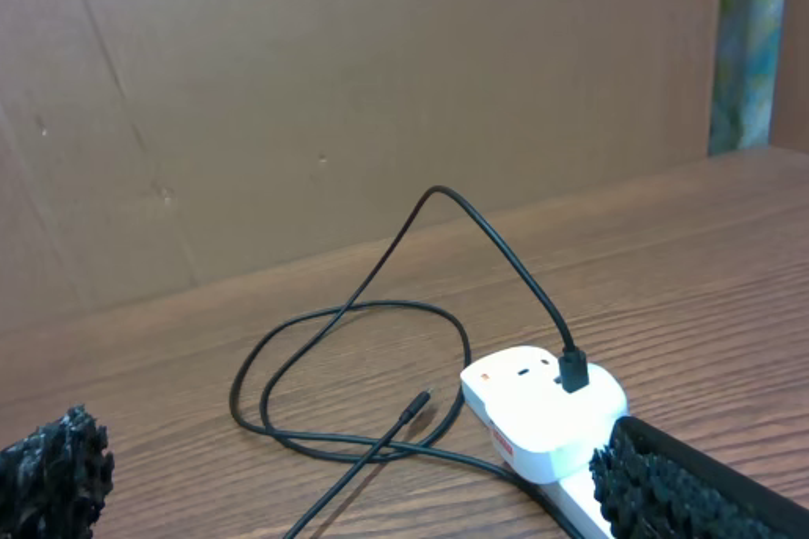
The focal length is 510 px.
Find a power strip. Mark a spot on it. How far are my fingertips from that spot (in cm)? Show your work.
Where the fingertips would meet: pixel (360, 441), depth ≈ 9.5 cm
Power strip: pixel (549, 423), depth ≈ 25.4 cm
Ahead = object depth - fingertip depth = 25.4 - 9.5 = 15.9 cm
Right of the fingertips ≈ 9.4 cm
Down from the fingertips ≈ 5.0 cm
Distance = √(ahead² + right² + down²) = √(15.9² + 9.4² + 5.0²) = 19.1 cm
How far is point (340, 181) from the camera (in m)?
0.615
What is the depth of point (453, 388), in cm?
37.2
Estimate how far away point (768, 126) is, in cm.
62.8
